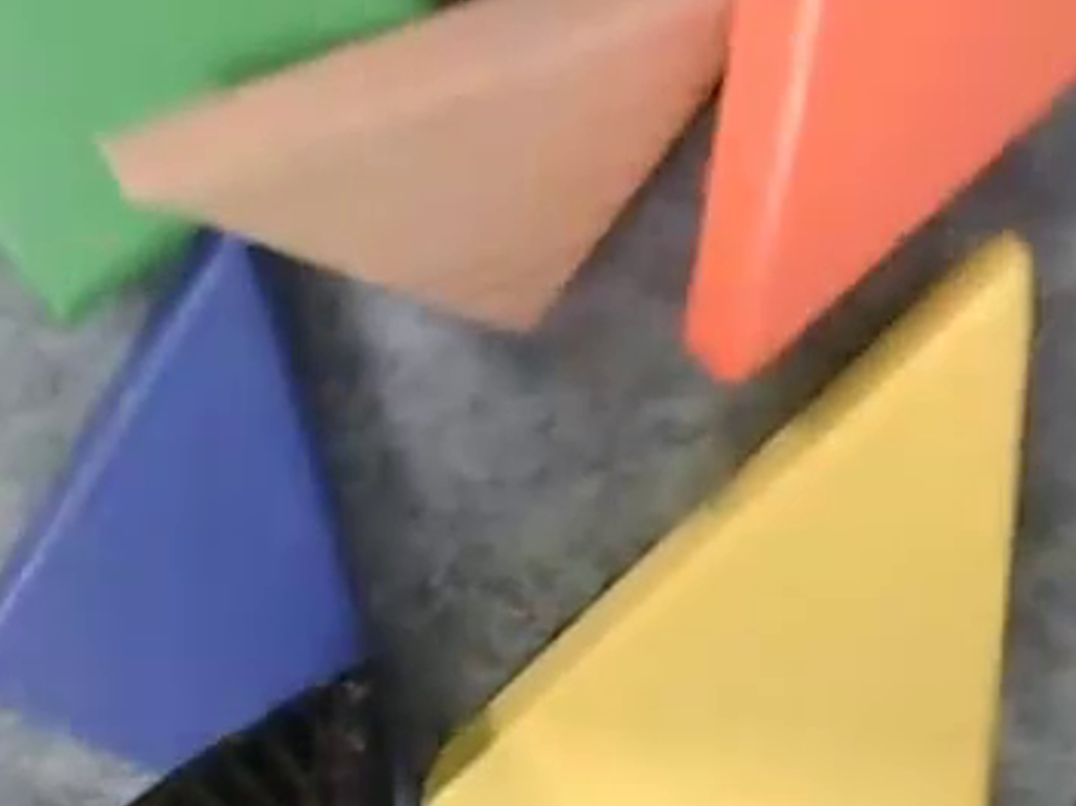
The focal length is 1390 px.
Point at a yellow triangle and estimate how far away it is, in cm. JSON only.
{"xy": [832, 675], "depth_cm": 11.7}
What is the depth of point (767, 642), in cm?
11.5
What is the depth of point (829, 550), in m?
0.111
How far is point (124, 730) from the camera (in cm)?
12.4
